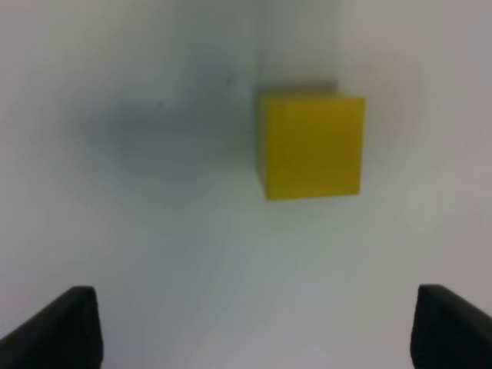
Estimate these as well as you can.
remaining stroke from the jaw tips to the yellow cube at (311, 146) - 7.7cm
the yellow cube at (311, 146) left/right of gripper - right
